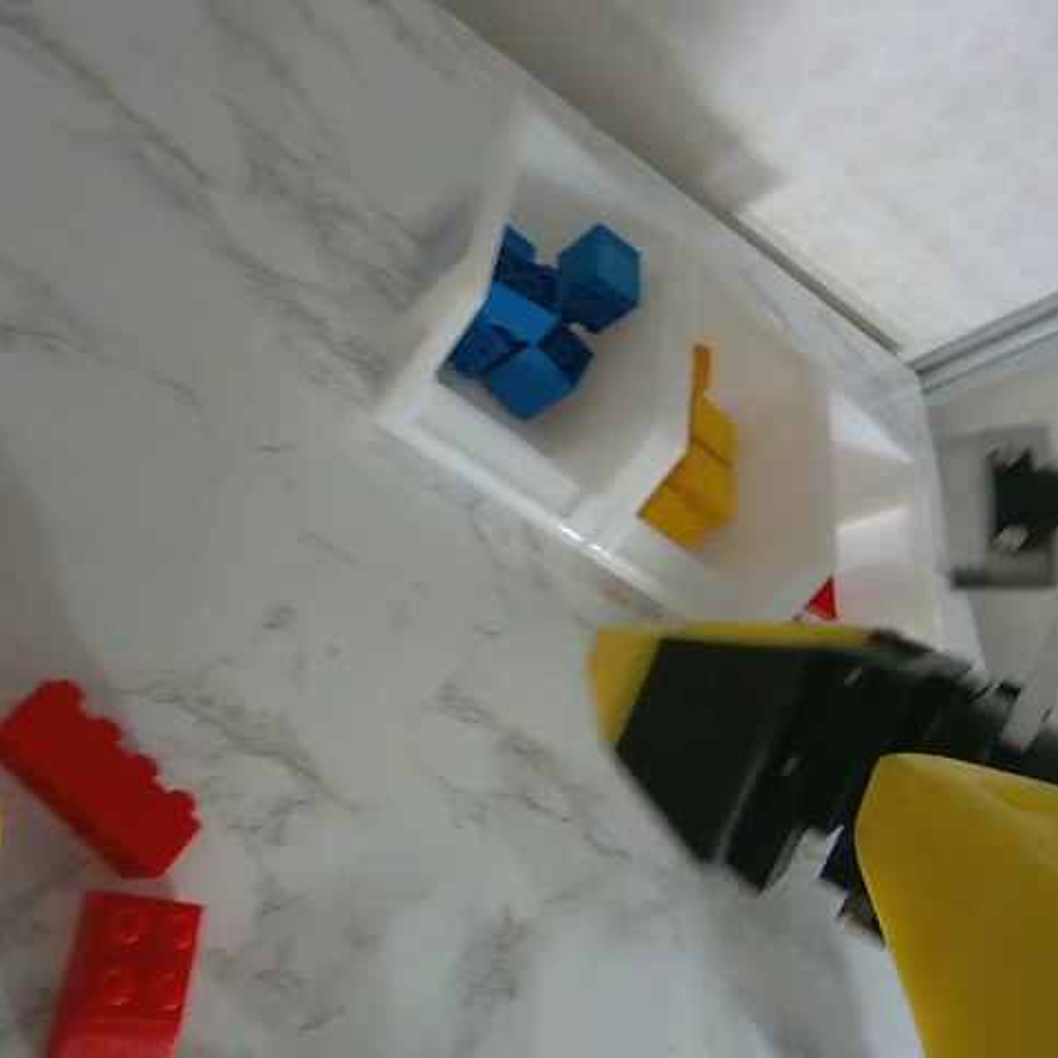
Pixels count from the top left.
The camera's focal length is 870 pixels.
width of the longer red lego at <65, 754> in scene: 0.028 m
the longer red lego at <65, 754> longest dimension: 0.063 m
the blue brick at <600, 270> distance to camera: 0.428 m
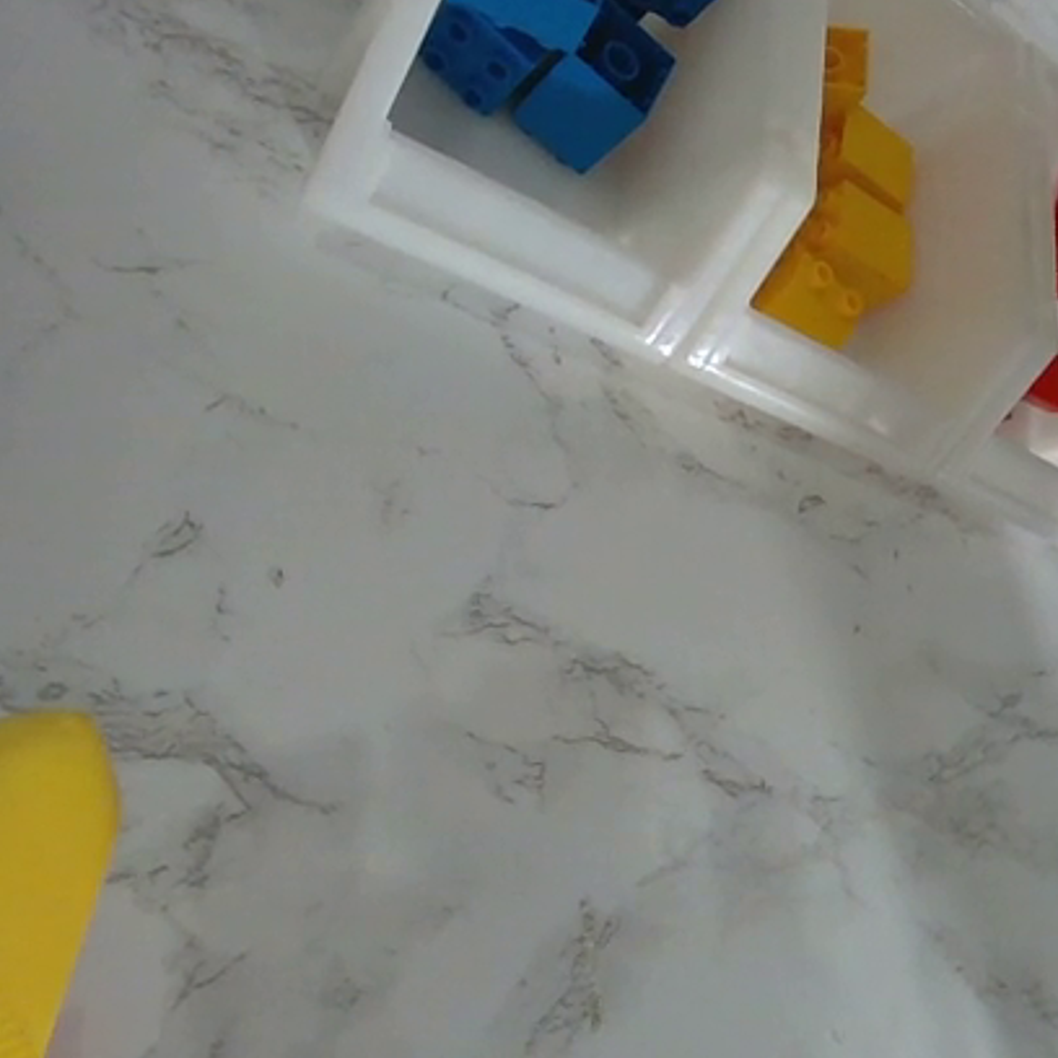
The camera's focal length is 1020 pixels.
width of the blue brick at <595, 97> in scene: 0.030 m
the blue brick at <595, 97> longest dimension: 0.048 m
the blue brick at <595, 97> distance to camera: 0.315 m
